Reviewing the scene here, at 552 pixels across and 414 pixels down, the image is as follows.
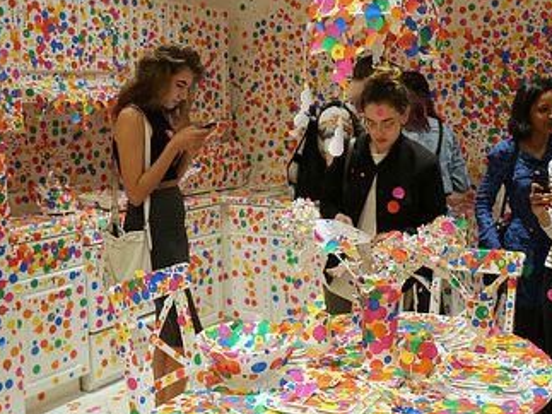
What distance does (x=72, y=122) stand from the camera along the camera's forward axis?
4.51 meters

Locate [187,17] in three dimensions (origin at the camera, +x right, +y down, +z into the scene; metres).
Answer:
(-0.57, -1.23, 4.76)

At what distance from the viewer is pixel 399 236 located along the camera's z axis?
83.2 inches

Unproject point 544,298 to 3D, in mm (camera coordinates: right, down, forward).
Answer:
(1022, 351, 2620)

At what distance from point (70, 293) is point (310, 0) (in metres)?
2.48

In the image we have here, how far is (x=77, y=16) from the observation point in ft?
13.4

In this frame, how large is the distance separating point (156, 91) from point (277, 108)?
7.81ft

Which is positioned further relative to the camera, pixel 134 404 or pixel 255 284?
pixel 255 284

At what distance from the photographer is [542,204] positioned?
2.44 metres

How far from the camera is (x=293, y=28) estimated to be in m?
4.95

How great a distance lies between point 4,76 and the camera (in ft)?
10.4

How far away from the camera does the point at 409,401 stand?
74.8 inches

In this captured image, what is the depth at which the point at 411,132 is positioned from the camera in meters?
3.52

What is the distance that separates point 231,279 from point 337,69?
2782 millimetres

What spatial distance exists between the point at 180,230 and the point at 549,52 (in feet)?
7.74

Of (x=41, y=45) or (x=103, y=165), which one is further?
(x=103, y=165)

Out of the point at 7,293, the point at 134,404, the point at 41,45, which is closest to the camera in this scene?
the point at 134,404

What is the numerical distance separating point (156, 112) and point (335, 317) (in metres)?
1.07

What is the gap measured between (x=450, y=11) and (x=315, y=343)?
277cm

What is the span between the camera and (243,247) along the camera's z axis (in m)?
4.67

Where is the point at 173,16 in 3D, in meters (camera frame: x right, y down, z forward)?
(-0.64, -1.21, 4.66)

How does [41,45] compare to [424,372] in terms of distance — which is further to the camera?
[41,45]

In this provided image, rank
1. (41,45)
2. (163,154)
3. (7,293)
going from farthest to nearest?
(41,45)
(7,293)
(163,154)
